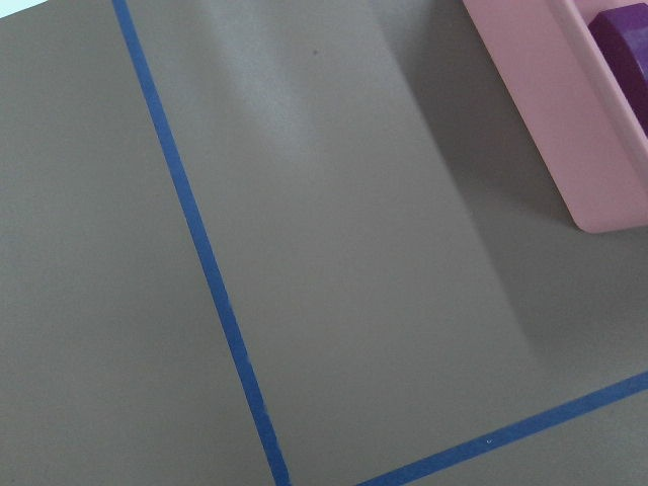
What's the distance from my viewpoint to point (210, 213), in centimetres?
32.6

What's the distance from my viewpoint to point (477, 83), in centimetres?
33.1

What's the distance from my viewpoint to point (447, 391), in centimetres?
30.3

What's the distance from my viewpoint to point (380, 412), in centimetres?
30.3

